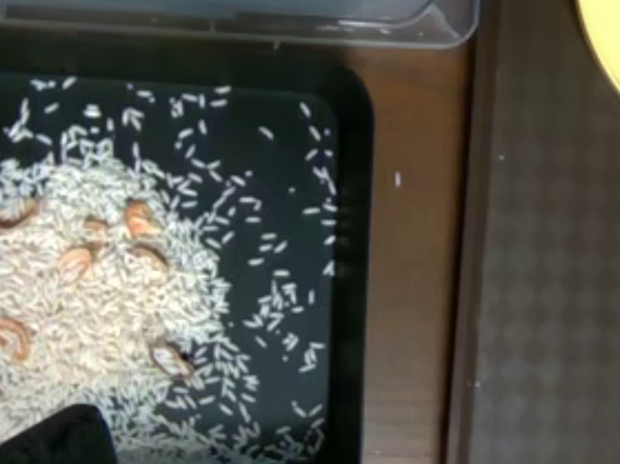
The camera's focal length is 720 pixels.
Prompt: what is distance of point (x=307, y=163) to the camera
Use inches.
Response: 13.0 inches

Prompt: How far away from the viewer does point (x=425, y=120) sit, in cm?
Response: 33.5 centimeters

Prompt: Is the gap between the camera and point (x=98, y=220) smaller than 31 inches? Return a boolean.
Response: true

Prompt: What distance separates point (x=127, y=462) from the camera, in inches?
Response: 12.9 inches

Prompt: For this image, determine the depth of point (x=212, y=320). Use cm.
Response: 32.9 centimeters

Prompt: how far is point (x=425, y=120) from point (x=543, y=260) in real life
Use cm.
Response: 8.9 centimeters

